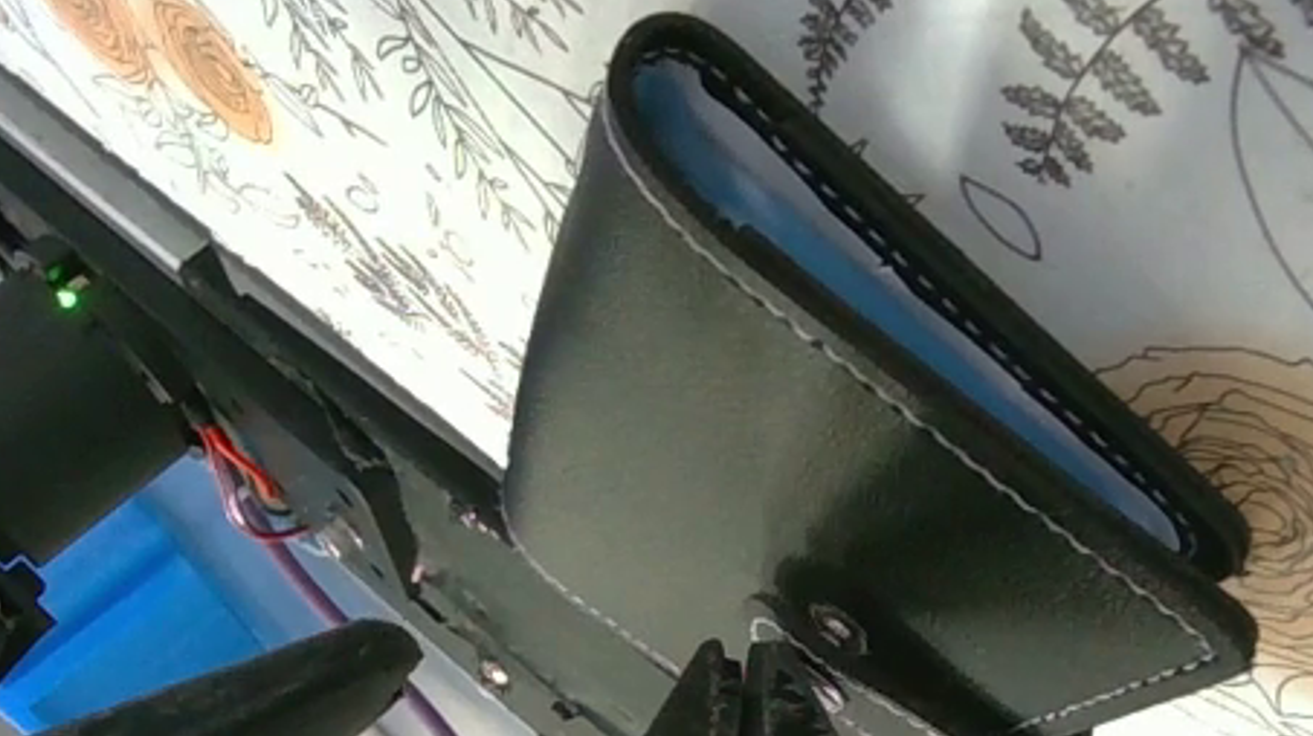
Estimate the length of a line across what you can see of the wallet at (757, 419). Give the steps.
Real size ≈ 7.3 cm
Edges: (558, 236), (1092, 726)
Size in the image = √((1092 − 558)² + (726 − 236)²) = 725 px
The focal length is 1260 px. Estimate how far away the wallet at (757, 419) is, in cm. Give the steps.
Depth = focal length × real size ÷ size in the image = 1260 × 7.3 ÷ 725 = 12.7 cm
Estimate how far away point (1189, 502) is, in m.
0.110
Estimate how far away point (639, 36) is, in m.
0.110
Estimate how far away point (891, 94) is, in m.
0.105
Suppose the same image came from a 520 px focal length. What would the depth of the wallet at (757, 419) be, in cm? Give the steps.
Depth = focal length × real size ÷ size in the image = 520 × 7.3 ÷ 725 = 5.2 cm
